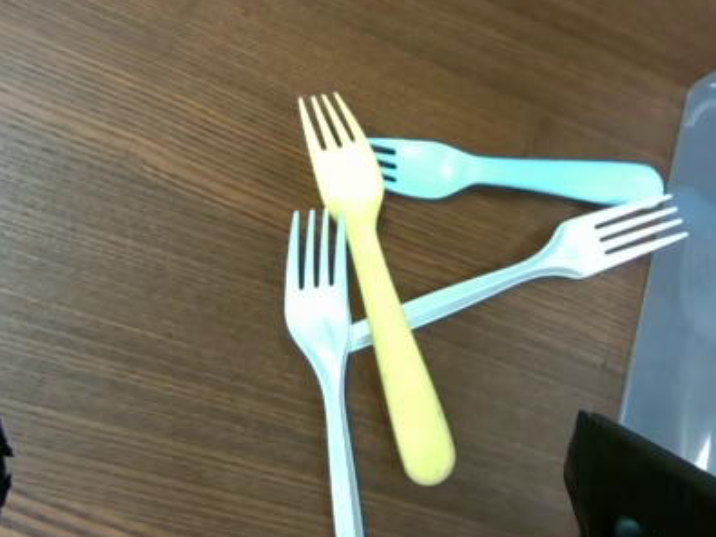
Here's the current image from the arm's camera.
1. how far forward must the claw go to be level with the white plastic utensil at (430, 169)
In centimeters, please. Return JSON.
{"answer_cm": 17}
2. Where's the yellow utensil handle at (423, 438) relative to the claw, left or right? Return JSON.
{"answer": "right"}
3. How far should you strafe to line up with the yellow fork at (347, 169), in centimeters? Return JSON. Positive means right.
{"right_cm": 2}
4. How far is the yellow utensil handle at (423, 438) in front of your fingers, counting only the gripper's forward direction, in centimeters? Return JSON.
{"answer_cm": 10}
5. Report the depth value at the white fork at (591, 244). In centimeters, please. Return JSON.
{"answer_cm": 26}
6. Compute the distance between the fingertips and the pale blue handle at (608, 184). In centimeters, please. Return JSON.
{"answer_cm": 23}
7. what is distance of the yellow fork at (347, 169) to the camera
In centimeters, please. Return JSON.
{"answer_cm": 23}
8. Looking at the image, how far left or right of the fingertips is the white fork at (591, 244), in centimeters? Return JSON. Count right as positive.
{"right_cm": 14}
